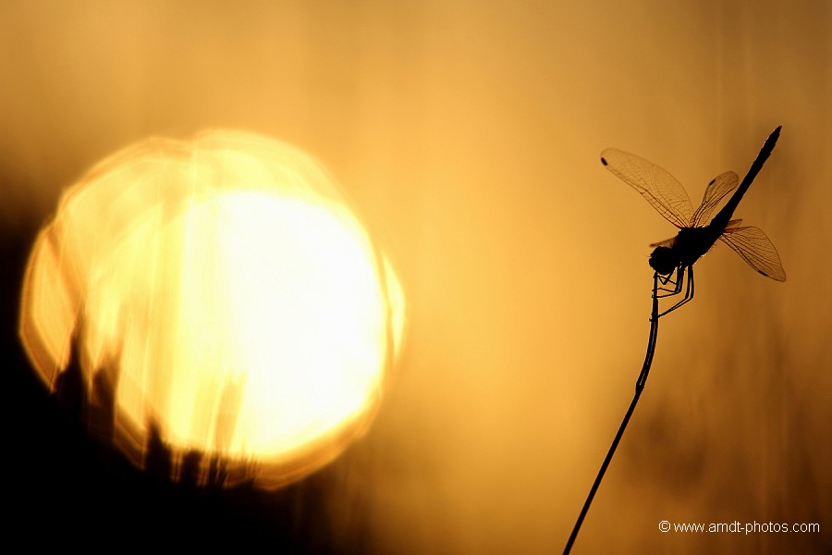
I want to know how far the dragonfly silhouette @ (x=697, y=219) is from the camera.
About 148 millimeters.

